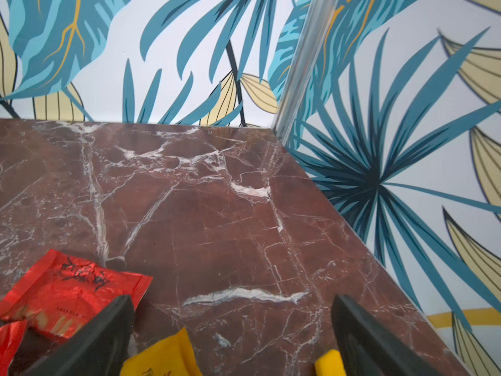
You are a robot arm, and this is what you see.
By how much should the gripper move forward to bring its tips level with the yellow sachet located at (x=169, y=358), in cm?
about 1.9 cm
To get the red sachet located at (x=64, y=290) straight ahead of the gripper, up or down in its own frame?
down
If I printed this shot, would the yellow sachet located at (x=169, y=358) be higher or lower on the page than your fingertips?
lower
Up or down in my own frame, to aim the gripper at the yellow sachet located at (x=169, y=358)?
down
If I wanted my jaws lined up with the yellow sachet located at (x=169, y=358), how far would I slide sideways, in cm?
left 4.4 cm
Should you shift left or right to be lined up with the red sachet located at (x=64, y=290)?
left
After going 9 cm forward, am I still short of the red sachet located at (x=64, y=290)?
nope
